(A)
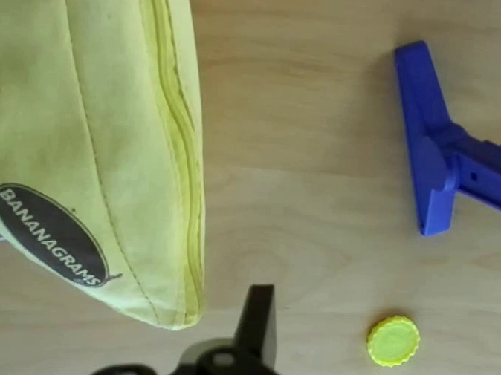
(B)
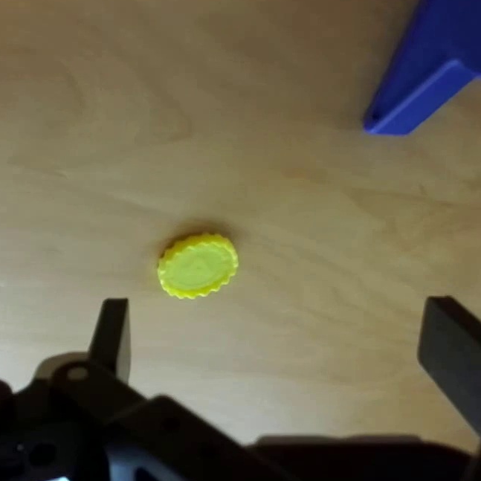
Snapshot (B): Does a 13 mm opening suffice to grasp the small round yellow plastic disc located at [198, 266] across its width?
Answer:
no
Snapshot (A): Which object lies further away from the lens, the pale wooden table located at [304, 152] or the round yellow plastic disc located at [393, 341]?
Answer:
The more distant is the round yellow plastic disc.
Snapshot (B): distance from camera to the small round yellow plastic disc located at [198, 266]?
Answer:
Roughly 209 mm from the viewpoint.
